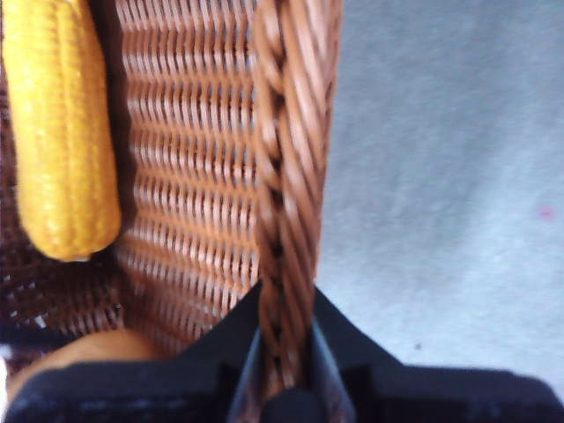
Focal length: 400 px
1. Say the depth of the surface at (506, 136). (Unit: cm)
That's 28.1 cm.
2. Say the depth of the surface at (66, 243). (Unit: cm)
That's 19.1 cm.
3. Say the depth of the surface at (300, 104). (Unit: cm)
That's 8.5 cm.
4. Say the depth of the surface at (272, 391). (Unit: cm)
That's 10.1 cm.
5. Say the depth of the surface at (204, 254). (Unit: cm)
That's 18.5 cm.
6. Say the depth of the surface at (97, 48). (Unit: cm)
That's 19.2 cm.
